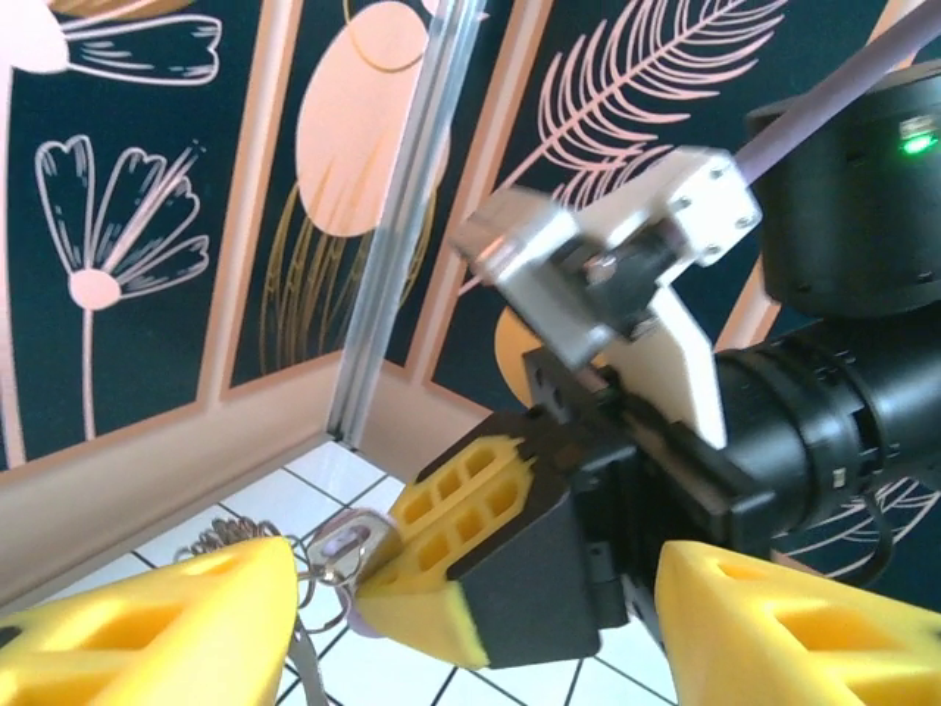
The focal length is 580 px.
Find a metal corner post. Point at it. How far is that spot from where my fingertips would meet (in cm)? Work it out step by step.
Where the fingertips would meet: pixel (476, 568), depth ≈ 9.4 cm
Metal corner post: pixel (456, 22), depth ≈ 65.3 cm
Ahead = object depth - fingertip depth = 65.3 - 9.4 = 55.9 cm
Right of the fingertips ≈ -1.4 cm
Down from the fingertips ≈ -41.1 cm
Total distance = √(ahead² + right² + down²) = √(55.9² + (-1.4)² + (-41.1)²) = 69.4 cm
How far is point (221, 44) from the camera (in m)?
0.429
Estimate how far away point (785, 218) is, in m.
0.167
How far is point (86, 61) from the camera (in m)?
0.350
